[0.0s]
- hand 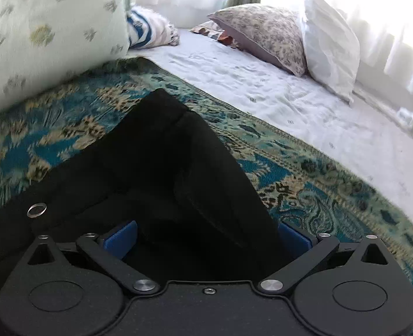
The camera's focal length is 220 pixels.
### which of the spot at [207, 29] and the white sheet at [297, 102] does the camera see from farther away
The spot at [207, 29]

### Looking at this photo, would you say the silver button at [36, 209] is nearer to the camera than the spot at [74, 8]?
Yep

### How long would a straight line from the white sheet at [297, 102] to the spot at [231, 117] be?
Roughly 0.215 m

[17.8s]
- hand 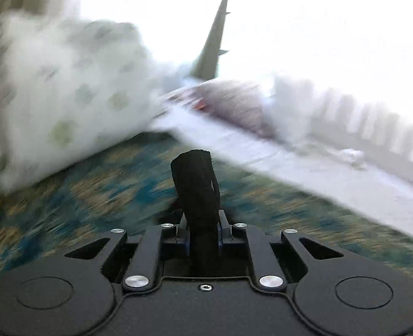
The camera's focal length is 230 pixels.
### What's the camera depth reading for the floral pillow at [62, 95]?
Roughly 0.312 m

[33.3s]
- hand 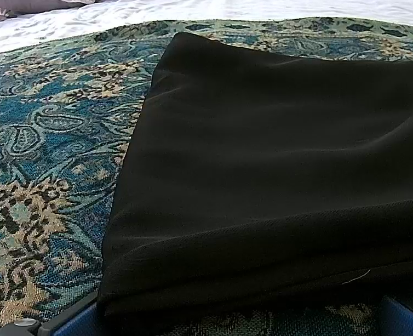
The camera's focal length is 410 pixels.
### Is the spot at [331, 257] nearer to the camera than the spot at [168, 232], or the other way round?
The spot at [331, 257]

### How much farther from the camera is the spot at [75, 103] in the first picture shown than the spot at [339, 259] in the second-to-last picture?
0.212 m

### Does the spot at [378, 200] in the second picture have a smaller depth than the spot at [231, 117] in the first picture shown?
Nope

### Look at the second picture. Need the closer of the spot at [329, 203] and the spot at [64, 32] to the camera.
The spot at [64, 32]

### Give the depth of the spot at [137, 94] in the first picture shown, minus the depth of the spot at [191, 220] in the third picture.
0.153 m

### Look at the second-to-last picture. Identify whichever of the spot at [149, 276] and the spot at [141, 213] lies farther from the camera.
The spot at [141, 213]

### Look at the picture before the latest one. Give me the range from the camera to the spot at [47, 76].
Roughly 0.282 m

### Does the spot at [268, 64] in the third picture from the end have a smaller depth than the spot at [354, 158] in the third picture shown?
Nope

